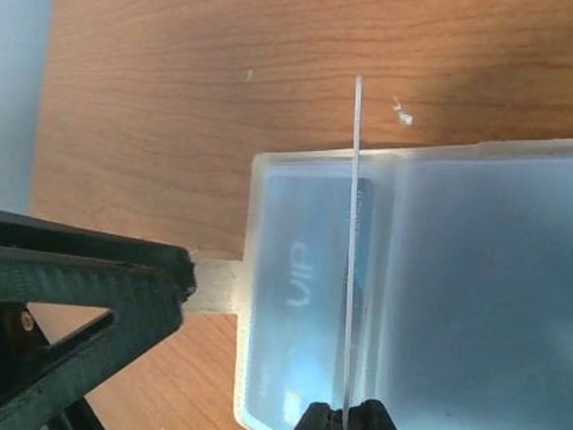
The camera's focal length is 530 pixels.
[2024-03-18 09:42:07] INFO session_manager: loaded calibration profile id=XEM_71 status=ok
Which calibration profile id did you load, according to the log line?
Profile id XEM_71

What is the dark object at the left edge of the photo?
It looks like a dark gripper finger with an open, triangular frame.

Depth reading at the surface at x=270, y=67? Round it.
0.21 m

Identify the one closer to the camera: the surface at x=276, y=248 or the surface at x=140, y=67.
the surface at x=276, y=248

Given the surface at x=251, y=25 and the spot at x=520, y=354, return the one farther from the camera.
the surface at x=251, y=25

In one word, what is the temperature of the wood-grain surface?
Unknown; a photo can't show its temperature.

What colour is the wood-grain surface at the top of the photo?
It is a warm orange-brown.

